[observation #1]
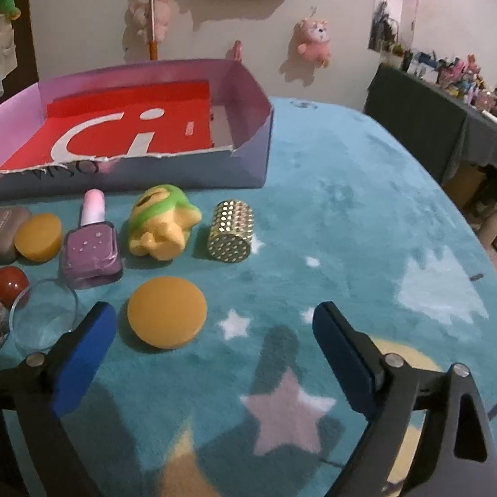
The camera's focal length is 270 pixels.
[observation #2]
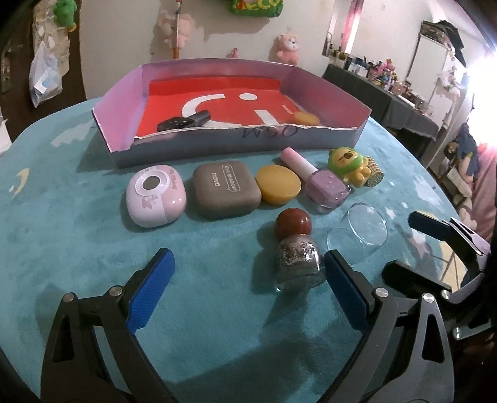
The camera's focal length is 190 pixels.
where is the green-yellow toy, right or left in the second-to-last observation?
left
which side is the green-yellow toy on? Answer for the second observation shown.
right
